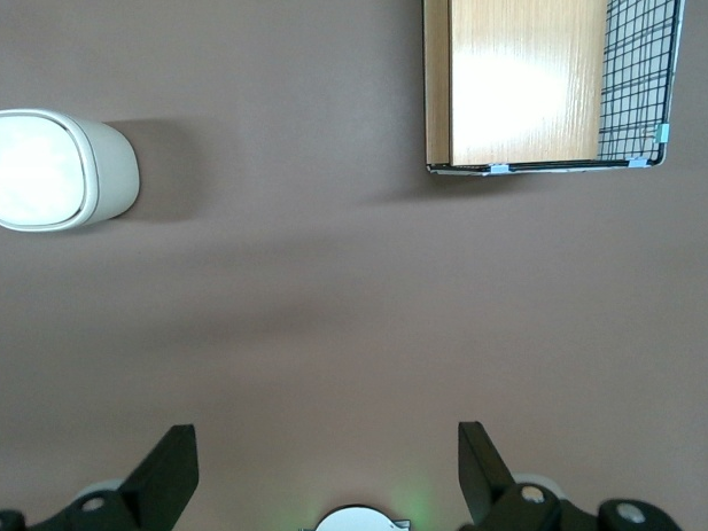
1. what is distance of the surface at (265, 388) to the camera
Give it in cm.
68.5 centimeters
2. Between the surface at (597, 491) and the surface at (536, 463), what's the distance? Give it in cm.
12.3 centimeters
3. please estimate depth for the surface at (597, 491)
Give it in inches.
28.9 inches
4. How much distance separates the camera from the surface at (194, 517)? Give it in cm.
73.7 centimeters
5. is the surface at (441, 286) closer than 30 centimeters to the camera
nope
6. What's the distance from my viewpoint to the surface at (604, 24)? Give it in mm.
412 millimeters
